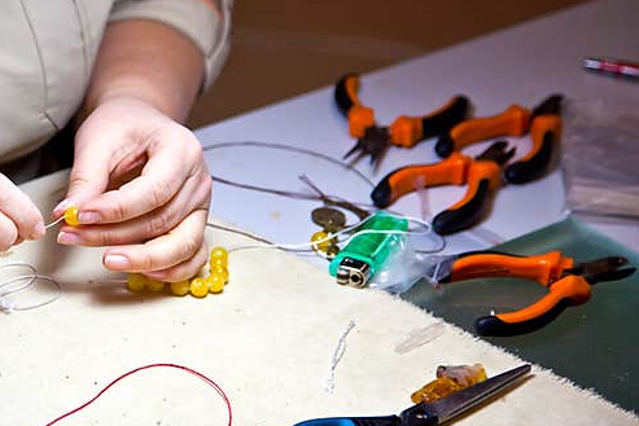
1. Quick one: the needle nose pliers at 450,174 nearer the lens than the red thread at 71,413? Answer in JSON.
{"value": false}
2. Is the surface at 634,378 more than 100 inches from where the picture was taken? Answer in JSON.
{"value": false}
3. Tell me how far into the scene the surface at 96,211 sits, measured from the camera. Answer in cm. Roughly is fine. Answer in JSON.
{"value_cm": 140}
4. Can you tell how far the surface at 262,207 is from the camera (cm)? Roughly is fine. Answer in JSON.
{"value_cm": 158}
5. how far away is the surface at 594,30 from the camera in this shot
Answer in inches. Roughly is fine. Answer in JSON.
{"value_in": 78}
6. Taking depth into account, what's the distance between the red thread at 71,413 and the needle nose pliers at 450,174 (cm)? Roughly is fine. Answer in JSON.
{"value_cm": 52}
